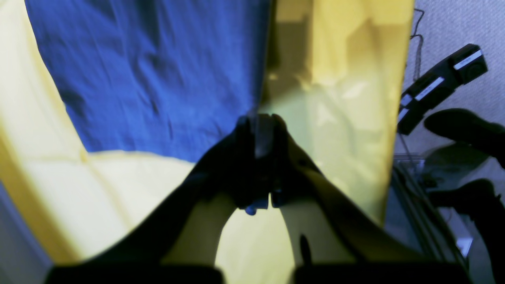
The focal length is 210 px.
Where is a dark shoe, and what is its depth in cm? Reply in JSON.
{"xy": [455, 123], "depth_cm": 83.9}
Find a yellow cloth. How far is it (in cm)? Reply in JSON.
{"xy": [85, 195], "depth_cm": 35.1}
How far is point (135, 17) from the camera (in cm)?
17.7
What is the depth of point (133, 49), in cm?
19.1
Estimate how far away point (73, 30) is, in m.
0.20
